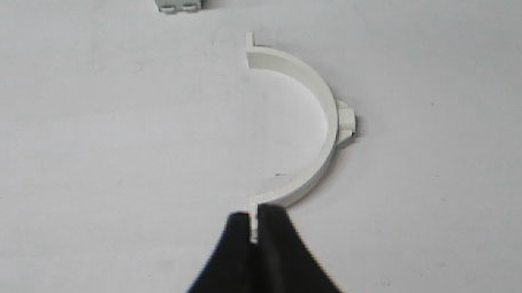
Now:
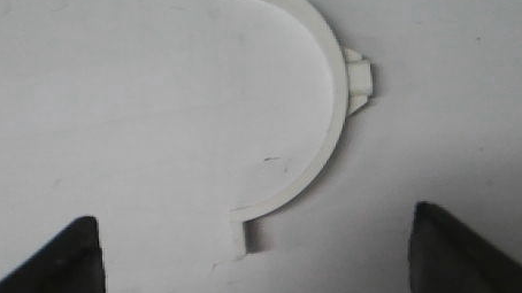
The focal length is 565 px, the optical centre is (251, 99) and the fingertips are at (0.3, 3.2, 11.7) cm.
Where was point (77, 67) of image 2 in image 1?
[144, 107]
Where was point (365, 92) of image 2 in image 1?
[349, 127]
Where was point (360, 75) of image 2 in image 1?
[346, 116]
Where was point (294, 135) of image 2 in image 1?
[297, 158]
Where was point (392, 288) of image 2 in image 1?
[368, 269]
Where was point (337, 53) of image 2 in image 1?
[332, 103]
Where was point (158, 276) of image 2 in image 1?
[187, 251]
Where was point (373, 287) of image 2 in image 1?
[354, 269]
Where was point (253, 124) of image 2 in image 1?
[268, 150]
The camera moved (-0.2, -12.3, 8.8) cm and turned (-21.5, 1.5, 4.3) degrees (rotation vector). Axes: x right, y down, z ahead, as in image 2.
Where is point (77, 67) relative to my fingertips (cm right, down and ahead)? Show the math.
Same point in image 1: (144, 107)
Lens distortion: small
Corrected for the turn = (144, 107) rotated by (21.5, -1.5, -4.3) degrees = (113, -105)
Disparity in y = -105 - 67 = -172 px
Pixels from centre = -105 - 99 = -204 px
Depth = (focal length × move down - pixels from centre × move ahead) / disparity = (565 × (-12.3) - (-204) × 8.8) / (-172) = (-6949.5 - (-1795.2)) / (-172) = -5154.3 / (-172) = 30.0 cm
Right of the camera = (x - centre x) × depth / focal length = (77 - 251) × 30.0 / 565 = -9.2 cm
Down from the camera = (y - centre y) × depth / focal length = (67 - 99) × 30.0 / 565 = -1.7 cm
Offset = (right, down, depth) - fingertips = (-9.2, -1.7, 30.0) - (0.3, 3.2, 11.7) = (-9.5, -4.9, 18.3) cm
Is that point where the fingertips would close? no
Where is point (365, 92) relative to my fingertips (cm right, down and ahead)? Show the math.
Same point in image 1: (349, 127)
Lens distortion: small
Corrected for the turn = (349, 127) rotated by (21.5, -1.5, -4.3) degrees = (332, -99)
Disparity in y = -99 - 92 = -191 px
Pixels from centre = -99 - 99 = -198 px
Depth = (focal length × move down - pixels from centre × move ahead) / disparity = (565 × (-12.3) - (-198) × 8.8) / (-191) = (-6949.5 - (-1742.4)) / (-191) = -5207.1 / (-191) = 27.3 cm
Right of the camera = (x - centre x) × depth / focal length = (365 - 251) × 27.3 / 565 = 5.5 cm
Down from the camera = (y - centre y) × depth / focal length = (92 - 99) × 27.3 / 565 = -0.3 cm
Offset = (right, down, depth) - fingertips = (5.5, -0.3, 27.3) - (0.3, 3.2, 11.7) = (5.2, -3.5, 15.6) cm
Is that point where the fingertips would close? no
